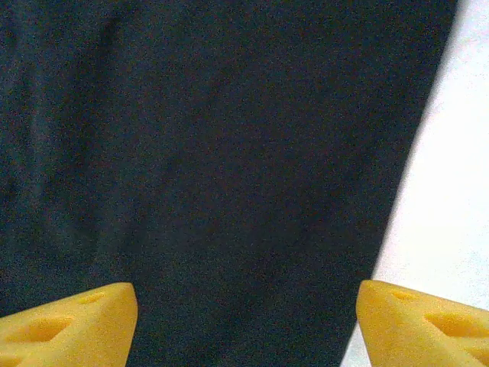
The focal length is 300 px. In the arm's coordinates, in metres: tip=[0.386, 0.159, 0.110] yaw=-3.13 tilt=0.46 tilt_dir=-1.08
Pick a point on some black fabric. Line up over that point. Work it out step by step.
Black fabric: at (204, 153)
Spot straight below the gripper: (279, 233)
Error right in the image ≈ -0.047 m
Error up in the image ≈ 0.050 m
Image right, in the arm's axes = (cos(yaw), sin(yaw)) = (cos(-3.13), sin(-3.13)) = (-1.000, -0.012)
Image up, in the arm's axes = (-sin(yaw), cos(yaw)) = (0.012, -1.000)
Move = error right × image right + error up × image up = -0.047 × (-1.000, -0.012) + 0.050 × (0.012, -1.000) = (0.048, -0.049) m
Goal = tip + move = (0.386, 0.159) + (0.048, -0.049) = (0.434, 0.110) m
Distance to move = √(0.048² + (-0.049)²) = 0.069 m
Lined up before the move (within 0.02 m)? 0.069 ≥ 0.02, so no
